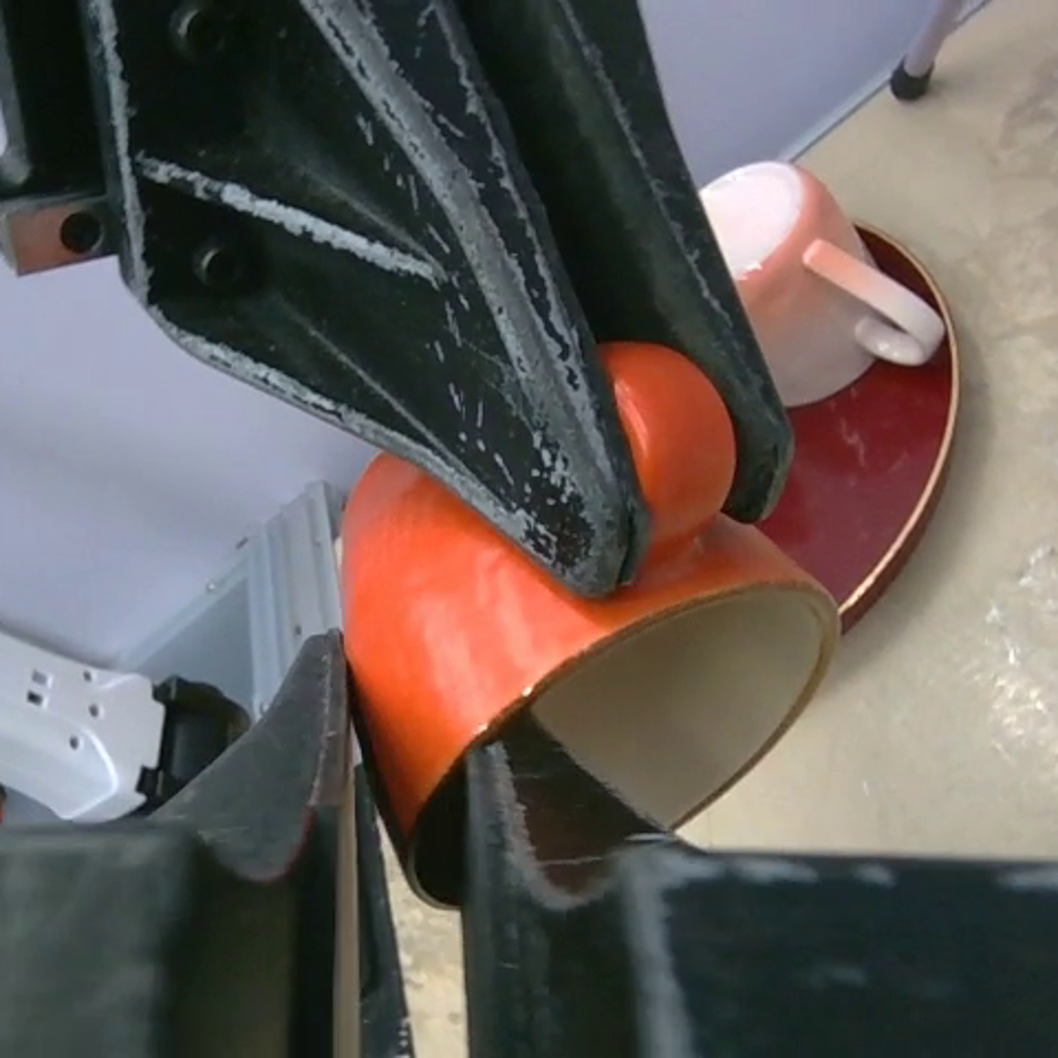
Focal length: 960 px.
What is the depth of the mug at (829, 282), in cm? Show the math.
Actual size ≈ 10.3 cm
Opposite edges: (781, 164), (865, 368)
Size in pixels = √((865 − 781)² + (368 − 164)²) = 221 px
Depth = focal length × actual size / size in pixels = 960 × 10.3 / 221 = 44.7 cm
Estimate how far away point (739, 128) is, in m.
0.609
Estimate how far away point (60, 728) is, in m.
0.429
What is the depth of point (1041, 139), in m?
0.456
